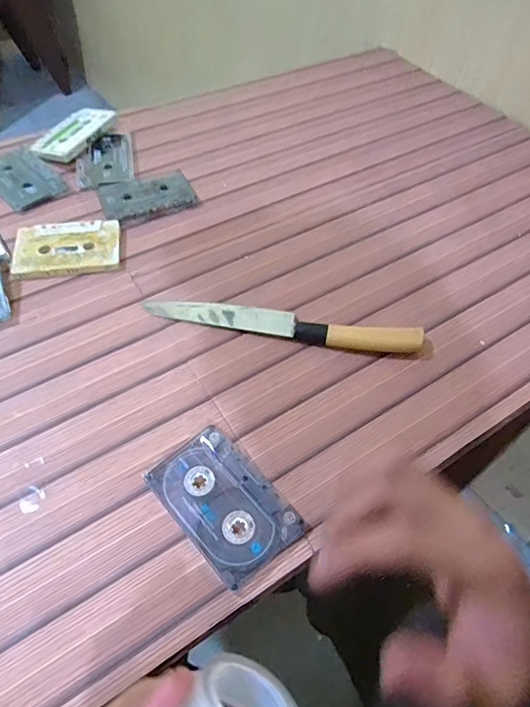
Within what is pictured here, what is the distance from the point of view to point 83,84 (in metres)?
2.27

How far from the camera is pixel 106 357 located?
399 millimetres

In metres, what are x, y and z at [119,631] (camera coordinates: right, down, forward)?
(-0.087, 0.167, 0.277)

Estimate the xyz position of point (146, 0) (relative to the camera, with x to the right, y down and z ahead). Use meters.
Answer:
(-0.353, -1.052, 1.376)

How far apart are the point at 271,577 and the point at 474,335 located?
0.901 ft

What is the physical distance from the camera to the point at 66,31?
216.7 cm

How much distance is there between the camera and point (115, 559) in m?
0.30

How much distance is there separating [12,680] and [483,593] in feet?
0.85

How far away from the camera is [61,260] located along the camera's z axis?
44.8 cm

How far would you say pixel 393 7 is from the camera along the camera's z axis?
2.439ft

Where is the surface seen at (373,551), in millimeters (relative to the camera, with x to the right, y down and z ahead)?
(51, 92, 215)

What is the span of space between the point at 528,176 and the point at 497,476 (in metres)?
0.65

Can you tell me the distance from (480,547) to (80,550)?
24.2 centimetres

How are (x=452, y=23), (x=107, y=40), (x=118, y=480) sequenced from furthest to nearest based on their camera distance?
(x=107, y=40) > (x=452, y=23) > (x=118, y=480)

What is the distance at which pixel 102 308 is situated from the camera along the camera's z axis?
0.43 m

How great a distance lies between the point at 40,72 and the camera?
7.479 feet

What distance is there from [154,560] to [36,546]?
7.9 cm

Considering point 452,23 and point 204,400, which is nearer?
point 204,400

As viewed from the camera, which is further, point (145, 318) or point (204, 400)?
point (145, 318)

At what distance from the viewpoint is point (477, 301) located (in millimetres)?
442

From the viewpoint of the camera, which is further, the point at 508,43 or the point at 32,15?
the point at 32,15

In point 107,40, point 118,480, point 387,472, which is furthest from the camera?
point 107,40

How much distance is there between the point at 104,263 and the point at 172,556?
11.17 inches
